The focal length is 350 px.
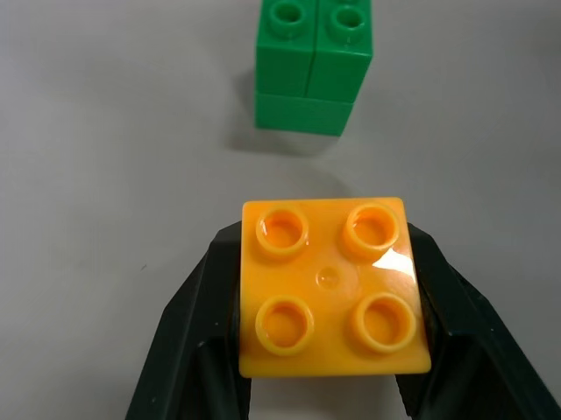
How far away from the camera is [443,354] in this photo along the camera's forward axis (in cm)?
6.1

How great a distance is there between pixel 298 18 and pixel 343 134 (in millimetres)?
45

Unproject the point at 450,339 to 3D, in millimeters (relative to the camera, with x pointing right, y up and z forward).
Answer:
(29, -22, 58)

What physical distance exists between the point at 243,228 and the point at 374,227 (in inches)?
1.08

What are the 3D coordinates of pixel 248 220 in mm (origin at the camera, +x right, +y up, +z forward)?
(-7, -2, 74)

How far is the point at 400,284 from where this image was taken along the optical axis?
2.64 inches

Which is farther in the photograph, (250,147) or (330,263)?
(250,147)

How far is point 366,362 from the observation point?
62mm

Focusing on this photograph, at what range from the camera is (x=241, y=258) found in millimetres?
71

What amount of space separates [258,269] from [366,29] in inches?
2.89

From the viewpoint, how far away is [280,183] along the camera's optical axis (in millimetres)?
118

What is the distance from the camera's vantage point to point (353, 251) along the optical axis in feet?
0.226

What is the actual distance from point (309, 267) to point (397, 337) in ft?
0.067

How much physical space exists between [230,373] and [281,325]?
0.041 feet

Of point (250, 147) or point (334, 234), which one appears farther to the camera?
point (250, 147)

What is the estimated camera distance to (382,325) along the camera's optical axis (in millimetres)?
64

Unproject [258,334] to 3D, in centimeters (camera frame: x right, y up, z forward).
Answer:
(-0.4, -2.2, 6.1)

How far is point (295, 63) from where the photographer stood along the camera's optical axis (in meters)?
0.098

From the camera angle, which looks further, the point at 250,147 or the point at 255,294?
the point at 250,147

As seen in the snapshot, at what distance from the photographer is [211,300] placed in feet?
0.210
